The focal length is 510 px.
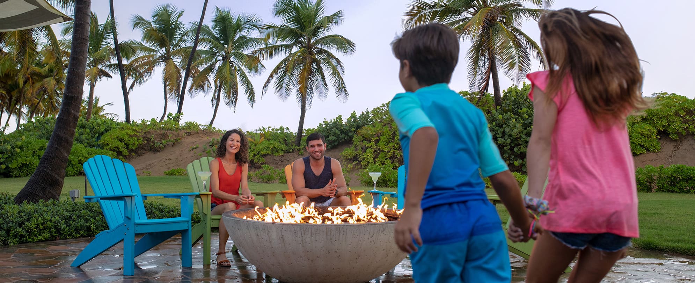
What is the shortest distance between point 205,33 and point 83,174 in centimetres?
1214

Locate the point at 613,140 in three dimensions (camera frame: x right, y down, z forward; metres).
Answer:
(0.84, 0.00, 1.59)

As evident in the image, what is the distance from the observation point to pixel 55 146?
6844 mm

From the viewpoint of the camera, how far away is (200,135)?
907 inches

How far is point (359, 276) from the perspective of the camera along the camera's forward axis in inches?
136

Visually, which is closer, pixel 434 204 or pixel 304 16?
pixel 434 204

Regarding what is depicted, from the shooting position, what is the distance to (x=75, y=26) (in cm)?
701

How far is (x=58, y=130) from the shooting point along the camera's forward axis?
22.5ft

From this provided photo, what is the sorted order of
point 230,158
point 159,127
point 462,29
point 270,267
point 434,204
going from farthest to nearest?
point 159,127 > point 462,29 > point 230,158 > point 270,267 > point 434,204

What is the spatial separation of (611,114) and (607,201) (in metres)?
0.28

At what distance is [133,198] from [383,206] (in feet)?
6.83

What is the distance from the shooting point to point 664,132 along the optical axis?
1487cm

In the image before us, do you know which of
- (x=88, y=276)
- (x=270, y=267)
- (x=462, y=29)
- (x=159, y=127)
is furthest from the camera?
(x=159, y=127)

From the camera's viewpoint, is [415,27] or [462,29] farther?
[462,29]

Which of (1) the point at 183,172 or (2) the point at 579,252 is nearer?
(2) the point at 579,252

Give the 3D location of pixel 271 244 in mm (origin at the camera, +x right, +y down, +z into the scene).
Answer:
(-497, 667, 3299)

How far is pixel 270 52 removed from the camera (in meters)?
22.0

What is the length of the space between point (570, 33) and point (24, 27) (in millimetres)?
6661

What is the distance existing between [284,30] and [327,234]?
18.5m

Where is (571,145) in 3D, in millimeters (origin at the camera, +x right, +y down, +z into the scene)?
(709, 13, 1604)

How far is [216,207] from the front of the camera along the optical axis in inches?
192

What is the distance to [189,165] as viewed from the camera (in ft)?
17.7

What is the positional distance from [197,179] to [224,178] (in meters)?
0.58
